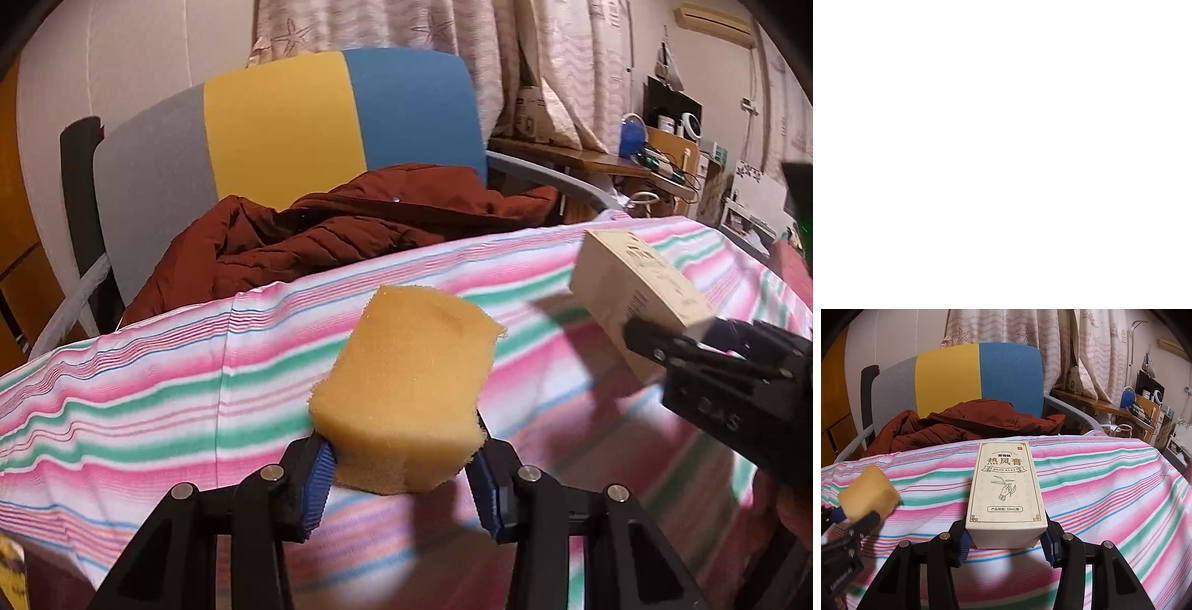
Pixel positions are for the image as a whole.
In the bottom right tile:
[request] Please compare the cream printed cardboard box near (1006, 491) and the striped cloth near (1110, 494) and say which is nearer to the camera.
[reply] The cream printed cardboard box.
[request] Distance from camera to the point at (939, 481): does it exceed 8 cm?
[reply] Yes.
